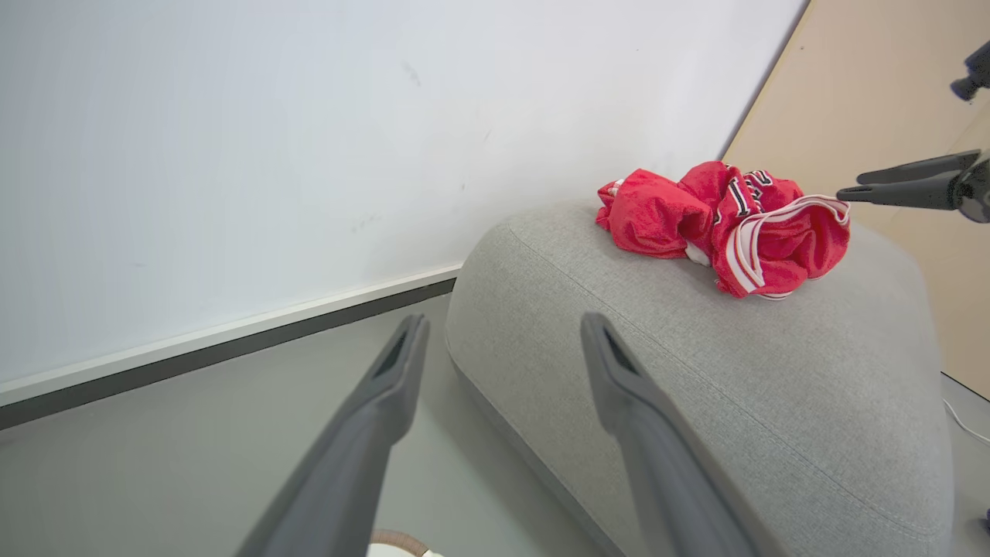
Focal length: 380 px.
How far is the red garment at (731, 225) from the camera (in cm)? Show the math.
Real size ~ 24.4 cm
Opposite edges: (617, 180), (833, 266)
Size in the image = sqrt((833 - 617)**2 + (266 - 180)**2) = 232 px
Distance = focal length * real size / size in the image = 380 * 24.4 / 232 = 40.0 cm
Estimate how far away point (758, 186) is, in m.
0.391
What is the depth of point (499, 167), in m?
0.745
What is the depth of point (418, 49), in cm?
50.9
